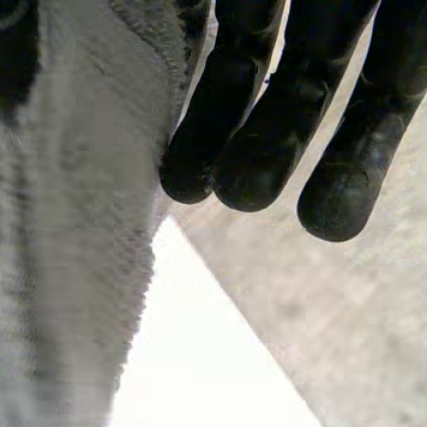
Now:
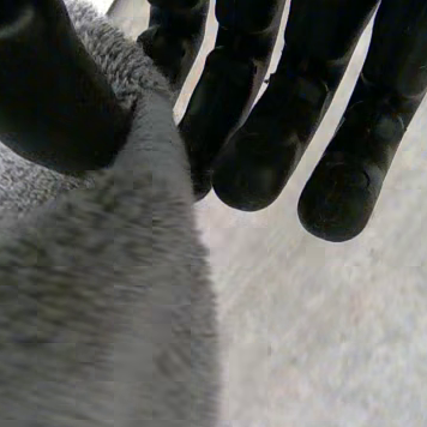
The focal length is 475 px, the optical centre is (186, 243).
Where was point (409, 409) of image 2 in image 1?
[419, 285]
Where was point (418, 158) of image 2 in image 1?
out of view
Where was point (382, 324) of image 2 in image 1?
[409, 198]
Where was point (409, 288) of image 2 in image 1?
out of view
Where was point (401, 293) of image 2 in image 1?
out of view
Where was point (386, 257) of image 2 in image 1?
out of view
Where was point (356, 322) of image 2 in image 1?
[383, 193]
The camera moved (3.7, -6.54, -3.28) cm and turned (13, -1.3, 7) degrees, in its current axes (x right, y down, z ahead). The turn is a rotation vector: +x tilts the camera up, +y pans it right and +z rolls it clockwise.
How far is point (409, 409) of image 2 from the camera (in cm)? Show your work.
Match in image 1: (419, 285)
Lens distortion: small
Corrected for the turn = (419, 285) rotated by (-13, 1.3, -7) degrees = (453, 367)
Parallax in x = 453 - 409 = 44 px
Pixels from centre = 453 - 186 = 267 px
Depth = (focal length * move right - pixels from centre * move ahead) / parallax = (475 * 3.7 - 267 * (-3.28)) / 44 = (1757.5 - (-875.76)) / 44 = 2633.26 / 44 = 59.8 cm
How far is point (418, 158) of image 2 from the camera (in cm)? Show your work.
Match in image 1: out of view, so can't triangulate
Estimated depth: about 62.9 cm
